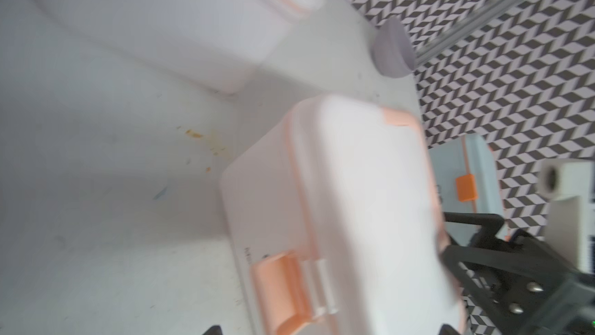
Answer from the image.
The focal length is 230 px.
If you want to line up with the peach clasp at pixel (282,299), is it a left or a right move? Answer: left
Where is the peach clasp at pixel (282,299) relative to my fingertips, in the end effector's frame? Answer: left by 0.8 inches, then down by 1.0 inches, then forward by 1.4 inches
